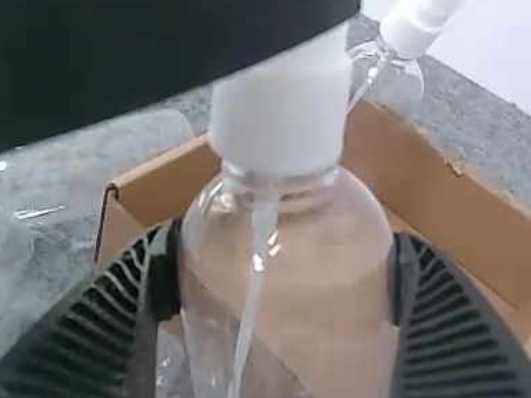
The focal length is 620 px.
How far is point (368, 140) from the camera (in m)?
0.337
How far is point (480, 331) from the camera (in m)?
0.096
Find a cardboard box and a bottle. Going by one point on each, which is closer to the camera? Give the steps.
Cardboard box: pixel (524, 265), depth: about 30.7 cm
Bottle: pixel (290, 336), depth: about 11.3 cm
Comparison: 11.3 < 30.7
Answer: bottle
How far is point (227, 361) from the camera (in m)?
0.120
